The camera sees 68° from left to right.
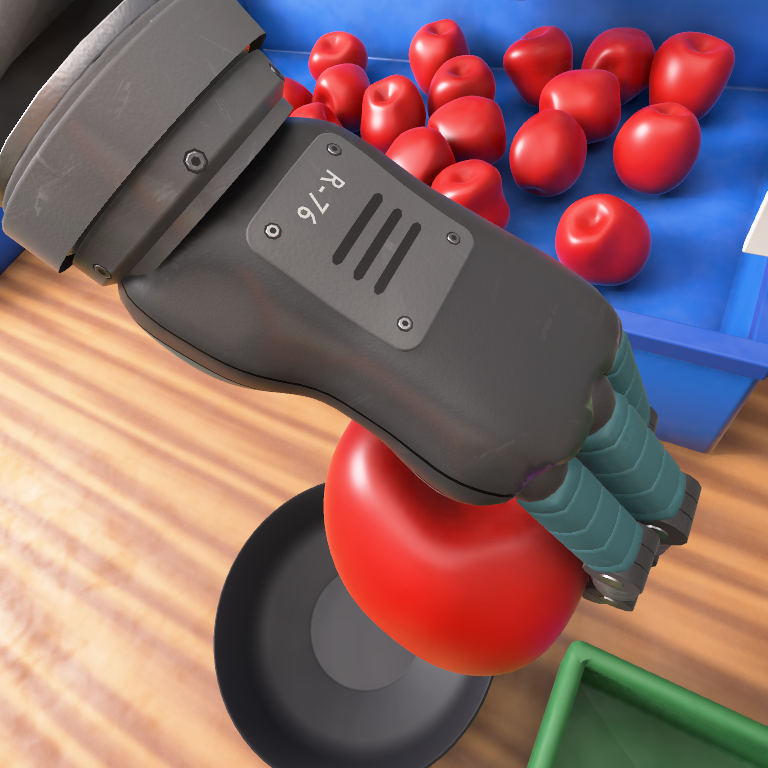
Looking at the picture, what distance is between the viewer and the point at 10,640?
67.3 cm

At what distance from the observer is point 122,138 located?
9.1 cm

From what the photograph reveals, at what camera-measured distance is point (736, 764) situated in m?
0.47

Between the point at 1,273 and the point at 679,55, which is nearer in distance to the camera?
the point at 679,55

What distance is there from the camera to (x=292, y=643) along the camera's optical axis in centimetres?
59.5

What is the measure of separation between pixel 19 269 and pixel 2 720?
76.1 centimetres

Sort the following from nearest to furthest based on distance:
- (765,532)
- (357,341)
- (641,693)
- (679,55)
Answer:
(357,341) < (641,693) < (765,532) < (679,55)

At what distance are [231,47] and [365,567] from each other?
0.14 metres

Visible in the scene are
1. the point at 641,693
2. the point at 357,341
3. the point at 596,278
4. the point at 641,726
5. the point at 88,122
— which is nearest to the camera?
the point at 88,122

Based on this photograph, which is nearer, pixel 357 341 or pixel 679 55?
pixel 357 341

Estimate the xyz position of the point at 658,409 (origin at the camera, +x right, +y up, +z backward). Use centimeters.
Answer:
(28.6, -2.7, -59.4)

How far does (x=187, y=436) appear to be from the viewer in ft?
2.55

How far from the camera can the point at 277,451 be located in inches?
28.99

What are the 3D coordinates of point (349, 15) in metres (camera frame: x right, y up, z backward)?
(-0.066, 0.705, -1.091)

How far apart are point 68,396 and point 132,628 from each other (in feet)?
1.25

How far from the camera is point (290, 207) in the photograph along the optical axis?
0.360 feet

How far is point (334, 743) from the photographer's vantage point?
20.91 inches

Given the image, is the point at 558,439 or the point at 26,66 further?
the point at 558,439

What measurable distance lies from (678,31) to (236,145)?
1021 mm

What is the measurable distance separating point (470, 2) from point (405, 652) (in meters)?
1.01

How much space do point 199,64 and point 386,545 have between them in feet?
0.41

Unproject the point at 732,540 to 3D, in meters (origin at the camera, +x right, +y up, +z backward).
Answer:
(0.352, -0.158, -0.576)

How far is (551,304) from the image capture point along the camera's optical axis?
0.13m
